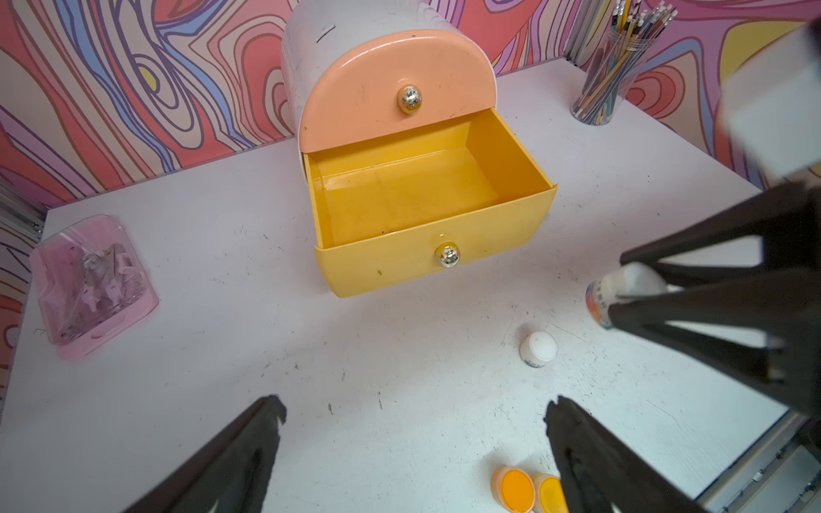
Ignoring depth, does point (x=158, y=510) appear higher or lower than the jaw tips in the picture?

lower

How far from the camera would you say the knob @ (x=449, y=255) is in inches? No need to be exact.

approx. 10 inches

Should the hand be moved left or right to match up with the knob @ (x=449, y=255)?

right

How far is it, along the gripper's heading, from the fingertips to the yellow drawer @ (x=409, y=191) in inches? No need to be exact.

approx. 12 inches

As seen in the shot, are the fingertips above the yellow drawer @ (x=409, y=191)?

no

